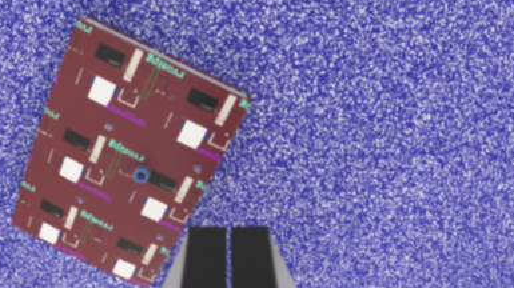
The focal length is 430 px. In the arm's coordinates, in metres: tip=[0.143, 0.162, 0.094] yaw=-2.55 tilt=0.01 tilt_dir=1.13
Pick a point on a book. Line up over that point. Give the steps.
Book: pixel (118, 134)
Spot straight below the gripper: (232, 64)
Offset right in the picture ≈ -0.074 m
Offset up in the picture ≈ -0.042 m
Picture right, in the arm's axes = (cos(yaw), sin(yaw)) = (cos(-2.55), sin(-2.55)) = (-0.830, -0.558)
Picture up, in the arm's axes = (-sin(yaw), cos(yaw)) = (0.558, -0.830)
Move = offset right × picture right + offset up × picture up = -0.074 × (-0.830, -0.558) + (-0.042) × (0.558, -0.830) = (0.038, 0.076) m
Target = tip + move = (0.143, 0.162) + (0.038, 0.076) = (0.181, 0.238) m
Distance to move = √(0.038² + 0.076²) = 0.085 m
Lined up to begin with (within 0.02 m)? 0.085 ≥ 0.02, so no
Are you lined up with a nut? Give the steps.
Nut: pixel (139, 178)
Spot straight below the gripper: (232, 64)
Offset right in the picture ≈ -0.061 m
Offset up in the picture ≈ -0.072 m
Picture right, in the arm's axes = (cos(yaw), sin(yaw)) = (cos(-2.55), sin(-2.55)) = (-0.830, -0.558)
Picture up, in the arm's axes = (-sin(yaw), cos(yaw)) = (0.558, -0.830)
Move = offset right × picture right + offset up × picture up = -0.061 × (-0.830, -0.558) + (-0.072) × (0.558, -0.830) = (0.010, 0.094) m
Target = tip + move = (0.143, 0.162) + (0.010, 0.094) = (0.153, 0.256) m
Distance to move = √(0.010² + 0.094²) = 0.095 m
Lined up (within 0.02 m)? 0.095 ≥ 0.02, so no
